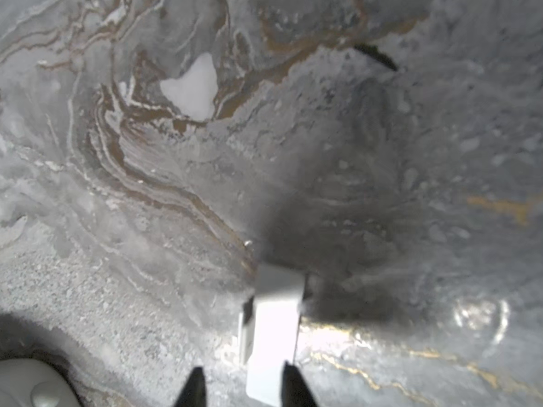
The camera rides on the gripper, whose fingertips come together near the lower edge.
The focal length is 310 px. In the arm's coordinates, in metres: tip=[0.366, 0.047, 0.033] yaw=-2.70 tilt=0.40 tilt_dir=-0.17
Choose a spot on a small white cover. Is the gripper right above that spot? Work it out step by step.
Small white cover: pixel (272, 321)
Going straight down, the gripper lands at: (270, 337)
Offset right in the image ≈ 0.001 m
Offset up in the image ≈ 0.006 m
Image right, in the arm's axes = (cos(yaw), sin(yaw)) = (cos(-2.70), sin(-2.70)) = (-0.904, -0.427)
Image up, in the arm's axes = (-sin(yaw), cos(yaw)) = (0.427, -0.904)
Move = offset right × image right + offset up × image up = 0.001 × (-0.904, -0.427) + 0.006 × (0.427, -0.904) = (0.002, -0.006) m
New position = tip + move = (0.366, 0.047) + (0.002, -0.006) = (0.368, 0.041) m
Length of the move = √(0.002² + (-0.006)²) = 0.006 m
Lined up (within 0.02 m)? 0.006 < 0.02, so yes
